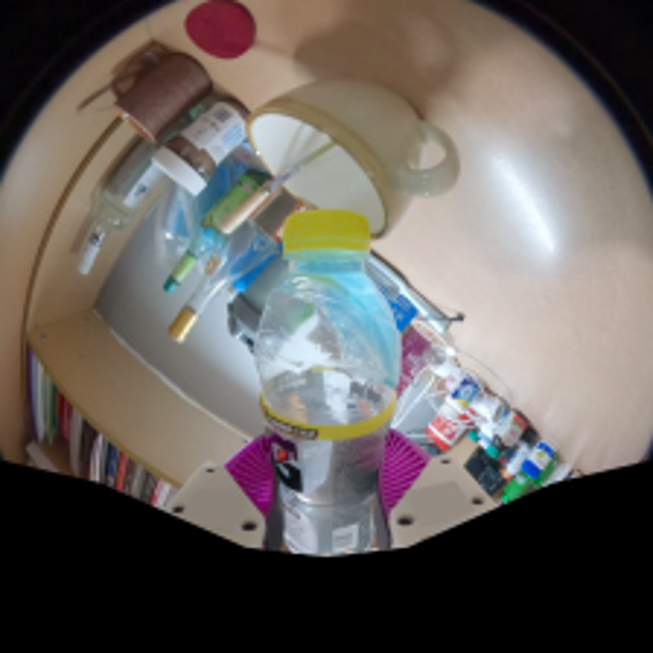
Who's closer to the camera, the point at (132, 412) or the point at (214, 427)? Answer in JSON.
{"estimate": "point at (132, 412)"}
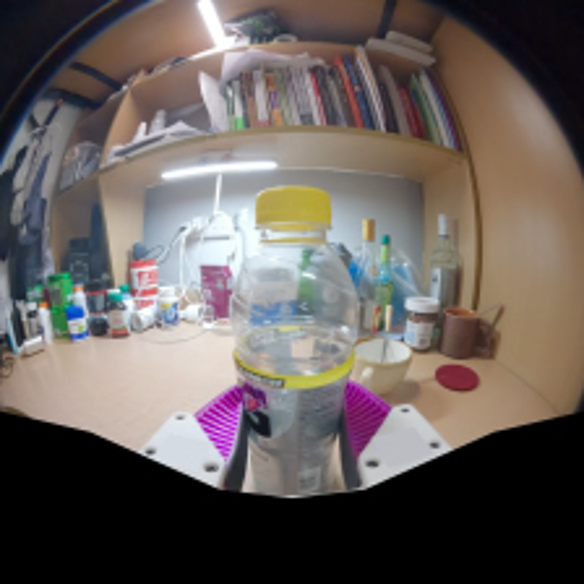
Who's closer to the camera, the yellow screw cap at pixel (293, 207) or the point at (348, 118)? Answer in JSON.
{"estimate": "yellow screw cap at pixel (293, 207)"}
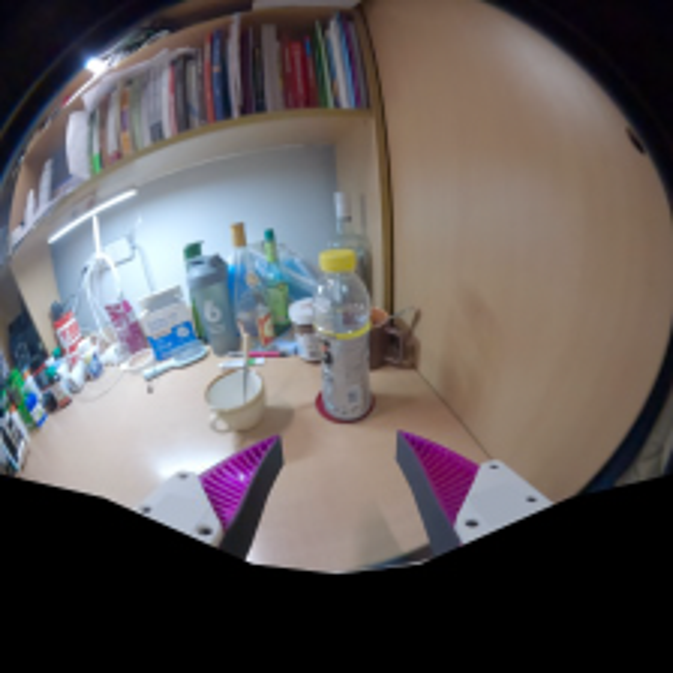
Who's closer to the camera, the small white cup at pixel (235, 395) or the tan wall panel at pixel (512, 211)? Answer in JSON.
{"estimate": "tan wall panel"}
